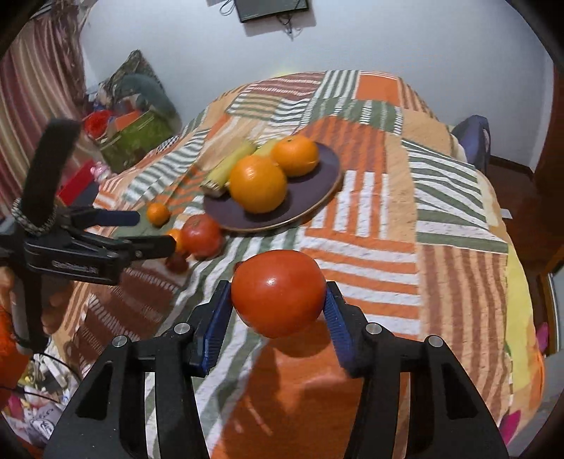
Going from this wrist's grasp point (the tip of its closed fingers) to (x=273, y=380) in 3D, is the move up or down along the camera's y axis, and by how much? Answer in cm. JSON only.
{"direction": "down", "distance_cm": 6.8}

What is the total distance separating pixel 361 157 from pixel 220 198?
207 mm

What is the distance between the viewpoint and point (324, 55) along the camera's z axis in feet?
2.953

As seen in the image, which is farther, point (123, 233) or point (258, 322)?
point (123, 233)

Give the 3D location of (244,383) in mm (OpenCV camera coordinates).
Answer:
(-23, 109, 132)

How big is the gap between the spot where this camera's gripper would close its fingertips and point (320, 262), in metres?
0.077

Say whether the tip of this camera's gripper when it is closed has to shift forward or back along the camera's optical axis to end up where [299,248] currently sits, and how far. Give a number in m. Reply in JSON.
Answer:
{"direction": "forward", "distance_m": 0.080}

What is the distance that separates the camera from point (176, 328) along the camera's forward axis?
72mm

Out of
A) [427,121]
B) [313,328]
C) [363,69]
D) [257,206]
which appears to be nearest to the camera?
[313,328]

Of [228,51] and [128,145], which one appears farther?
[128,145]

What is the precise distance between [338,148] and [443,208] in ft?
0.616

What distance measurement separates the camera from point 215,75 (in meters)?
1.113

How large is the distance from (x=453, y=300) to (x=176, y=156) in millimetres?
557

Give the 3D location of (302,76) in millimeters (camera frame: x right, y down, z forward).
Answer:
(80, -471, 523)

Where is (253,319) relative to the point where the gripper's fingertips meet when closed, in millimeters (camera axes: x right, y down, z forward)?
(-12, 4, -32)

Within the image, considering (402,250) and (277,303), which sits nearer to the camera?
(277,303)

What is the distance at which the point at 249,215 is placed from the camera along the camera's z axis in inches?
10.12

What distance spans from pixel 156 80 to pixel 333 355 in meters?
1.804

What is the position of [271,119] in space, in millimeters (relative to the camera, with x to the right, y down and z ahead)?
(-10, -264, 454)

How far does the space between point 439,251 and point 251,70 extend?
4.593 feet

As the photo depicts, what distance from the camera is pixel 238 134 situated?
425 mm

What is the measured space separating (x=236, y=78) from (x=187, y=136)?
934 millimetres

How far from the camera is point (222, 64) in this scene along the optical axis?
104.7 centimetres

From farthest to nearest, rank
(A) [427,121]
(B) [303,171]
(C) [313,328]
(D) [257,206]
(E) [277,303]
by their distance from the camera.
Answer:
1. (A) [427,121]
2. (B) [303,171]
3. (D) [257,206]
4. (C) [313,328]
5. (E) [277,303]

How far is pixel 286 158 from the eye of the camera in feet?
0.852

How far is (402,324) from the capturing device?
134mm

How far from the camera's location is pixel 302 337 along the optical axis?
149 millimetres
